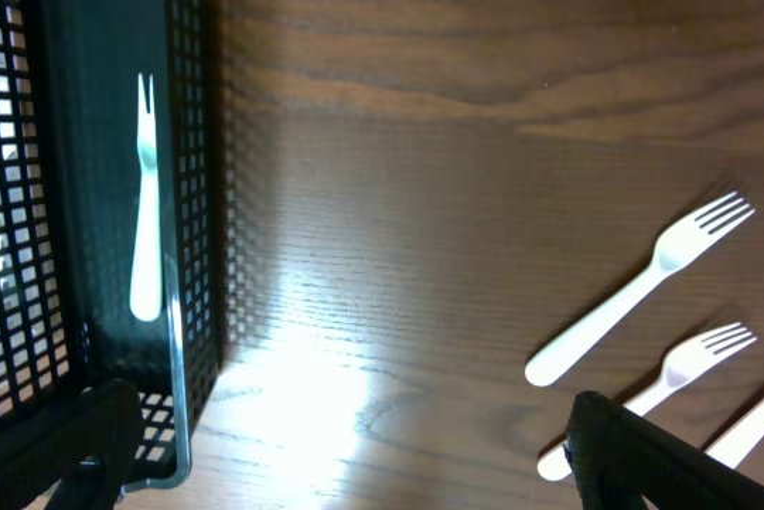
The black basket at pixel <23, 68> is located 28.9 centimeters from the end effector's fingertips.
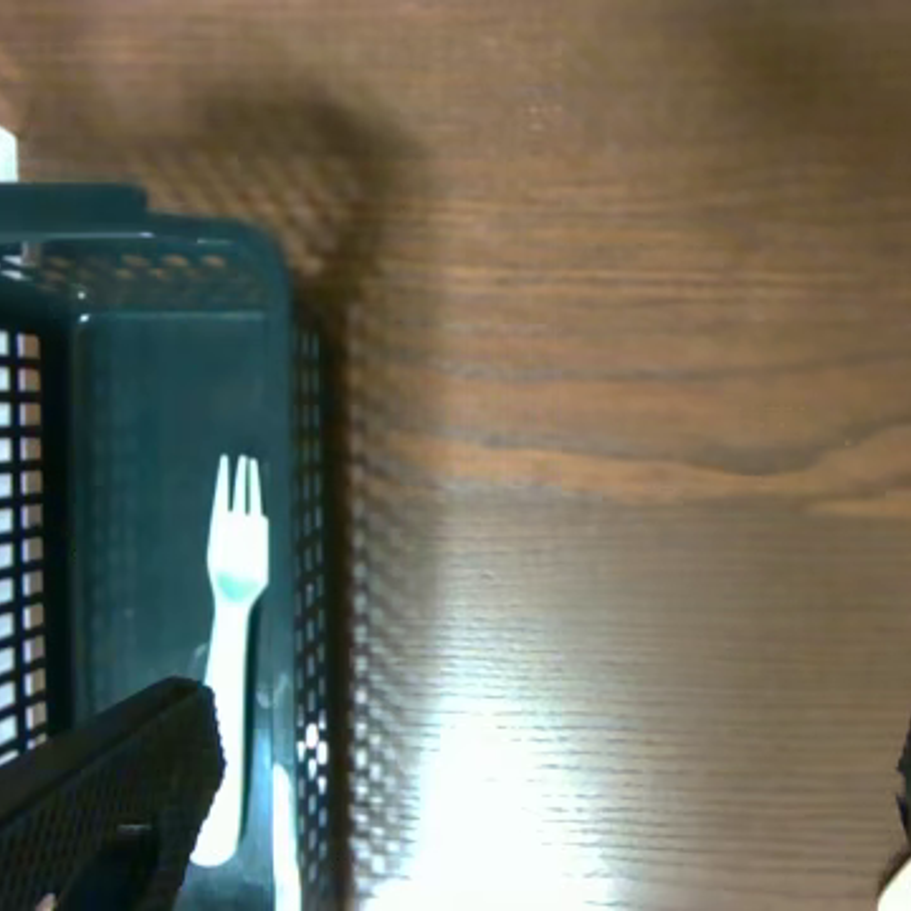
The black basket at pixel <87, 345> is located 29.1 centimeters from the end effector's fingertips.
